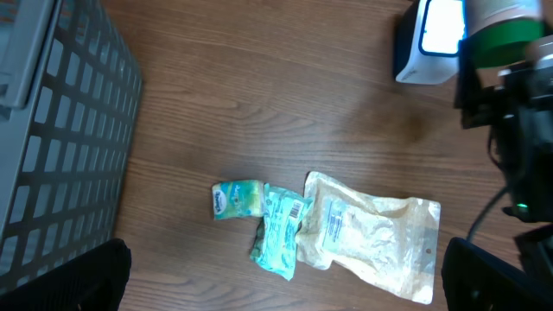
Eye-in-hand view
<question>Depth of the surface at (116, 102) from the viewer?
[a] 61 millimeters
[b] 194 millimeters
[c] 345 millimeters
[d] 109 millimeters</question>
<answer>[c] 345 millimeters</answer>
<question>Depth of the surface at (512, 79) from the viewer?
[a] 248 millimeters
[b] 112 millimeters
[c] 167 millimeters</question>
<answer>[a] 248 millimeters</answer>
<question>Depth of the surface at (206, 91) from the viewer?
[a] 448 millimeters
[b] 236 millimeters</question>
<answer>[a] 448 millimeters</answer>
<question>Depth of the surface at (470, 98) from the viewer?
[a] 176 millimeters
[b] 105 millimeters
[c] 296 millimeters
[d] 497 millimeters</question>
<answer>[c] 296 millimeters</answer>
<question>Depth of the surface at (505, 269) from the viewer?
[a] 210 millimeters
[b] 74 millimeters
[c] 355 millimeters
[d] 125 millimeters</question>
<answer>[b] 74 millimeters</answer>
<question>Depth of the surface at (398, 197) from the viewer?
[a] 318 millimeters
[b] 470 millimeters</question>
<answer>[b] 470 millimeters</answer>
